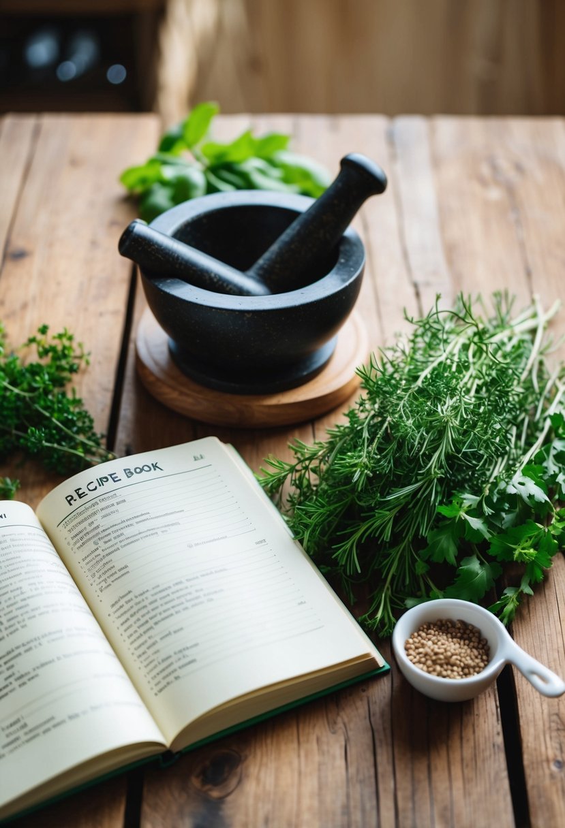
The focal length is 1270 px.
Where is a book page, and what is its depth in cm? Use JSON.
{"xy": [195, 579], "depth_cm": 70.0}
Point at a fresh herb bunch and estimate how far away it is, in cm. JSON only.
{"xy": [218, 167], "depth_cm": 102.7}
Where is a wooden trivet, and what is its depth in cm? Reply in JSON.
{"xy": [249, 404], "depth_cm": 82.5}
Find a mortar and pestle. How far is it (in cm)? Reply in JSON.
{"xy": [256, 280], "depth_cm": 85.2}
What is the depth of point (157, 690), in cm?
66.0
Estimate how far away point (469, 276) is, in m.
0.98
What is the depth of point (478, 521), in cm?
71.7
